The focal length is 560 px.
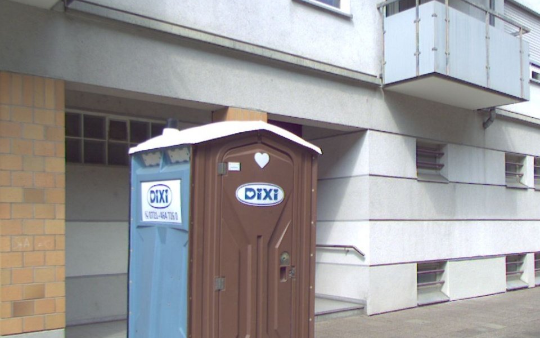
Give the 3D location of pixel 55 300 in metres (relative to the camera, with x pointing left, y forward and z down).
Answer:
(2.62, 6.89, 1.56)

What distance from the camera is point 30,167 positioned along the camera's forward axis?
5590mm

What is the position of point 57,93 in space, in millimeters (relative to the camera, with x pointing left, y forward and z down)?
(2607, 7127, -874)

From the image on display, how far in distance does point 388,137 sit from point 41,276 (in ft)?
18.3

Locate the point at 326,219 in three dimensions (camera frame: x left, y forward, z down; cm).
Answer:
(-96, 935, 83)

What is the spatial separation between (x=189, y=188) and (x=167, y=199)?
0.38 m

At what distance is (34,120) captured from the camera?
565 centimetres

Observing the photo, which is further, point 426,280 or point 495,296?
point 495,296

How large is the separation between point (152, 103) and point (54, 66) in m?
2.13

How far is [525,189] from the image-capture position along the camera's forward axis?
11.7 metres

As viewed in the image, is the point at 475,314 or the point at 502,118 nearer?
the point at 475,314

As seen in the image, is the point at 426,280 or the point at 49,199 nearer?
the point at 49,199

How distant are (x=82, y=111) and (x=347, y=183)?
4.11 metres

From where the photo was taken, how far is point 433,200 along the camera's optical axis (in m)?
9.62

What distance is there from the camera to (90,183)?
23.8ft

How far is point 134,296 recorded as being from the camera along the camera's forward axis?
4.71 m

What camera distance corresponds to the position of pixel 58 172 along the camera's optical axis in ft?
18.9

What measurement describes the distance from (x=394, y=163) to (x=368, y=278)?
1.86 meters

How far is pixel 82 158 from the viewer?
23.9ft

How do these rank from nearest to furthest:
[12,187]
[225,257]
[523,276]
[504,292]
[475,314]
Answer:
[225,257] → [12,187] → [475,314] → [504,292] → [523,276]

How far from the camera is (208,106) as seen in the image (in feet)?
23.5

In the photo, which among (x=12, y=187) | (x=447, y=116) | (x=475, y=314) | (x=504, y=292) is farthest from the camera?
(x=504, y=292)

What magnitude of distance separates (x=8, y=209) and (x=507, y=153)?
32.0 feet
